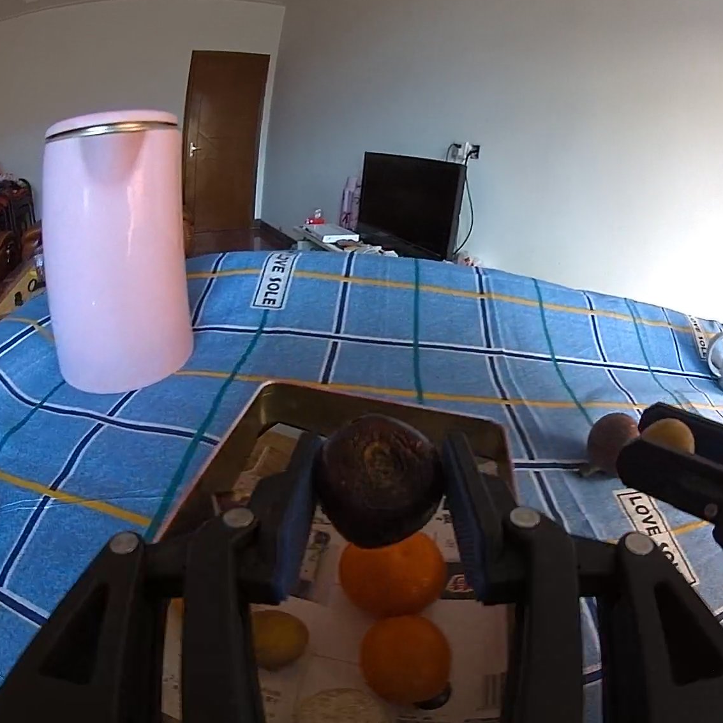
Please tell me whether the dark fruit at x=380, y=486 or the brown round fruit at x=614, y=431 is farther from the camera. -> the brown round fruit
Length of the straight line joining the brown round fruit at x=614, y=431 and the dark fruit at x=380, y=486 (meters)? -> about 0.214 metres
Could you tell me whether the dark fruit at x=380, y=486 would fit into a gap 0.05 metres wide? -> yes
